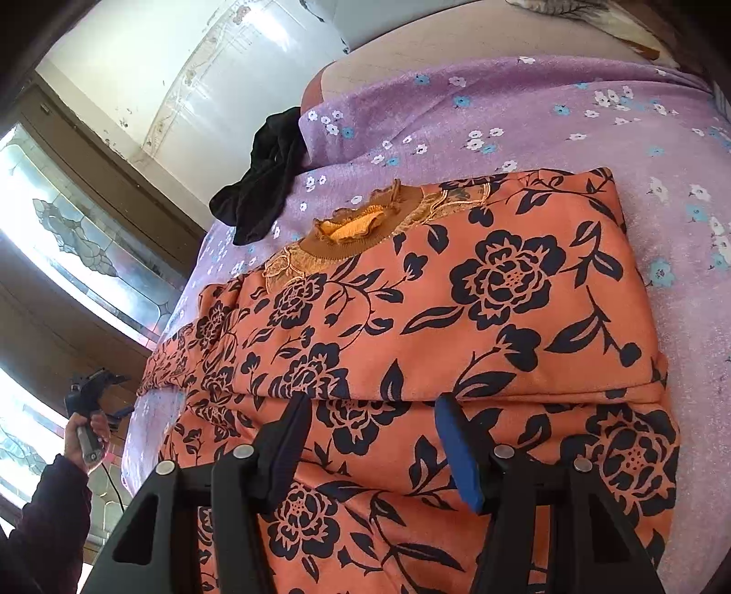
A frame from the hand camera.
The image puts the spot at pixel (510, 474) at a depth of 0.06 meters.
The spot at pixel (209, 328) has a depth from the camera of 0.36 meters.
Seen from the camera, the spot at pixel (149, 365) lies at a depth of 0.53 meters.
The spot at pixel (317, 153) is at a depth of 0.48 meters.
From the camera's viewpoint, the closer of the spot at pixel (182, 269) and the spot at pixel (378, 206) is the spot at pixel (378, 206).
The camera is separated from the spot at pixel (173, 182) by 0.94 meters.
